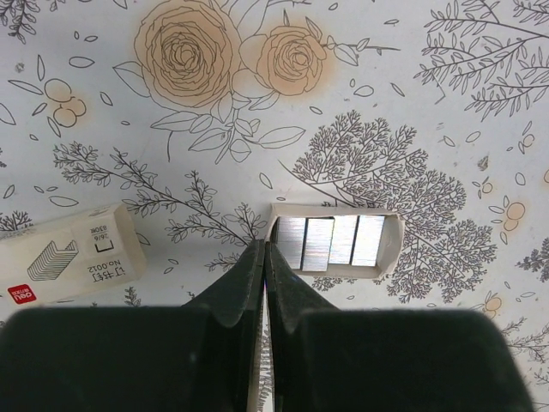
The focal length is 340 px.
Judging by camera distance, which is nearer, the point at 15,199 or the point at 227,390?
the point at 227,390

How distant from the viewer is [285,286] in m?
0.09

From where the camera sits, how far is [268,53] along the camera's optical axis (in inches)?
5.21

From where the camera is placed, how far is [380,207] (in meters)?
0.16

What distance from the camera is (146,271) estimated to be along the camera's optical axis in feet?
0.53

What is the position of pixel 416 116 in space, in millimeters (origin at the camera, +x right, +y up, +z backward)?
(67, 41, -150)

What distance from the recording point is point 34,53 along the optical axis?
12.2 centimetres

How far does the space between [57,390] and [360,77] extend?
0.14 m

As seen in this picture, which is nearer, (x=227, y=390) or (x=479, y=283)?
(x=227, y=390)

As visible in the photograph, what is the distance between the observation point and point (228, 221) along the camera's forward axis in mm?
156

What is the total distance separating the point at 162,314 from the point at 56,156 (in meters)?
0.13

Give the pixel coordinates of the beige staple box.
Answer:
[69,256]

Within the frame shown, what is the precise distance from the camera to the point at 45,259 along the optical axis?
13.2cm

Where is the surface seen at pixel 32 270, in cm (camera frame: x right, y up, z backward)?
(-9.4, -2.4, -13.2)

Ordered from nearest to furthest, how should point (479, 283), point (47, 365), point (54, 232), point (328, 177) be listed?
1. point (47, 365)
2. point (54, 232)
3. point (328, 177)
4. point (479, 283)

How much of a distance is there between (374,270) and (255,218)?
69 mm

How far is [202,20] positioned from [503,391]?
0.14 meters

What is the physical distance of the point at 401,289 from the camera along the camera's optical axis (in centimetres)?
18.4
